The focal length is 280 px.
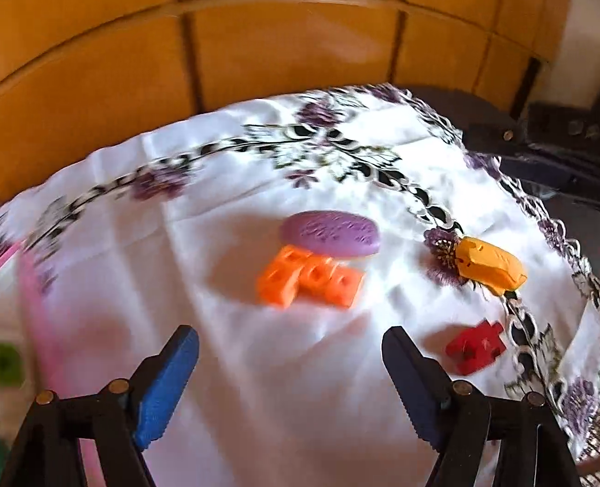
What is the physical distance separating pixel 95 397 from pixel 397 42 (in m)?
0.632

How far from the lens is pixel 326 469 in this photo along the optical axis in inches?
4.86

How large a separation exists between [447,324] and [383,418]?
0.084 metres

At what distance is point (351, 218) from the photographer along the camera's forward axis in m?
0.210

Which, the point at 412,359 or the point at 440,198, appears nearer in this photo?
the point at 412,359

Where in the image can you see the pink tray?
(32, 294)

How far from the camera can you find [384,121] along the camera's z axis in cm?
34.3

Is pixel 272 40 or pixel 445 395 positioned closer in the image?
pixel 445 395

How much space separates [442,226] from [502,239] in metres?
0.076

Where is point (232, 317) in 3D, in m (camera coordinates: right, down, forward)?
(-0.045, 0.049, 0.179)

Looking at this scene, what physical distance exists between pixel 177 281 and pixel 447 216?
246 millimetres

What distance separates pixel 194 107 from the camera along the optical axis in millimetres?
372

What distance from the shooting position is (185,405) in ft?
0.460

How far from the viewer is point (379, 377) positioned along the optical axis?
0.161 meters

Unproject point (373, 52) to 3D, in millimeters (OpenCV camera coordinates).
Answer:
(142, -360, 433)

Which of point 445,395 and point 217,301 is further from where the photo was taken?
point 217,301

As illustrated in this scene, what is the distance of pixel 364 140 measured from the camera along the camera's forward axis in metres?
0.312

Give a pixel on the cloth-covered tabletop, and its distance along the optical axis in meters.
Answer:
[246, 391], 0.151 meters

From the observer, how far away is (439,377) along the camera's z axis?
74 mm
